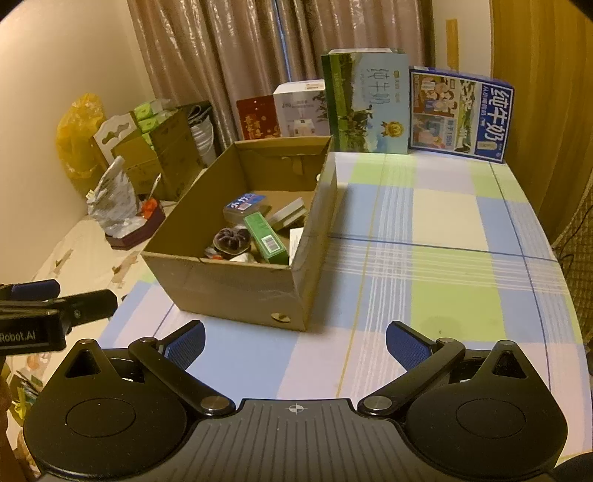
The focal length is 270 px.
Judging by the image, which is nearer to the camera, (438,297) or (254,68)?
(438,297)

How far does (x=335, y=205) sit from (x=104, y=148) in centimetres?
132.8

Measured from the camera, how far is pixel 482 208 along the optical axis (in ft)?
1.563

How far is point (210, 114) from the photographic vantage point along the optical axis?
5.053 feet

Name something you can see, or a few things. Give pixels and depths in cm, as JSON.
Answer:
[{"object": "counter", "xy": [444, 259], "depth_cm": 41.0}]

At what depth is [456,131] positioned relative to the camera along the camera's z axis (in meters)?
0.579

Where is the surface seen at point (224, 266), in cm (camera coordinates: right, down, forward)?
(-7.7, 1.0, 29.5)

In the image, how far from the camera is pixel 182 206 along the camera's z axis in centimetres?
41.3

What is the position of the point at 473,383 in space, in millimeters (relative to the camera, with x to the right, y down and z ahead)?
(47, 33, 56)

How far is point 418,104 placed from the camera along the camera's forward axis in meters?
0.574

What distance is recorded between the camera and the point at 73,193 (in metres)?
1.277

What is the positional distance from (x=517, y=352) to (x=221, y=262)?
10.84 inches

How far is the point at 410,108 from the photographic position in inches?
22.14

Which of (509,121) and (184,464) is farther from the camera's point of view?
(509,121)

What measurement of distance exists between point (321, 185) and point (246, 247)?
14.9 centimetres

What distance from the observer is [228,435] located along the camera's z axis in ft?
0.152

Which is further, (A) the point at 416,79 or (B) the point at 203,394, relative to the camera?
(A) the point at 416,79

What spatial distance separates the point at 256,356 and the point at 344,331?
121 millimetres
